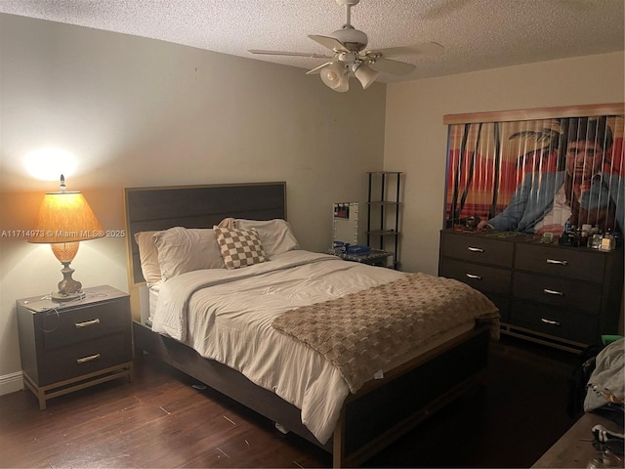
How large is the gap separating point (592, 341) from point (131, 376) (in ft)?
11.1

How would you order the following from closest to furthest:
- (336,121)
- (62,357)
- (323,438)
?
(323,438)
(62,357)
(336,121)

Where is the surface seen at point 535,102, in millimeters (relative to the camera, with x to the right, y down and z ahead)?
(1959, -1161, 4094)

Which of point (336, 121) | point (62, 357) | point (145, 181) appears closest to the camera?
point (62, 357)

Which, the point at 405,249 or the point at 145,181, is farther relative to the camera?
the point at 405,249

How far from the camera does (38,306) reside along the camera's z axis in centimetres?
279

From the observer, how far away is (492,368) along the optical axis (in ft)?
11.2

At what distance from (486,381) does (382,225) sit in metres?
2.53

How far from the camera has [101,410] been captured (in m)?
2.77

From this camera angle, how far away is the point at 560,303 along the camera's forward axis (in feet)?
12.1

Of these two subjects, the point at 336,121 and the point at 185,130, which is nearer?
the point at 185,130

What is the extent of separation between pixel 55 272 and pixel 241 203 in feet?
4.97

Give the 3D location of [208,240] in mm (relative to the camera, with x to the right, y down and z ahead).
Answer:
(-779, 48, 3494)

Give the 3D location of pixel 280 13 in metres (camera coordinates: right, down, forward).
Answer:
(-0.19, -1.31, 2.75)

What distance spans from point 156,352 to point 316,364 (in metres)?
1.58

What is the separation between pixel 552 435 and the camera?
8.45 ft

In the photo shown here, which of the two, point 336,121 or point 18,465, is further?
point 336,121

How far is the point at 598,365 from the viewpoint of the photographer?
212cm

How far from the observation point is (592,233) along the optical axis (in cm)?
373

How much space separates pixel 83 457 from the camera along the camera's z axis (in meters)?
2.32

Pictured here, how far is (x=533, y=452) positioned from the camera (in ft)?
7.93

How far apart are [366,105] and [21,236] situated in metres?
3.46

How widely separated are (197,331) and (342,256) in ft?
6.80
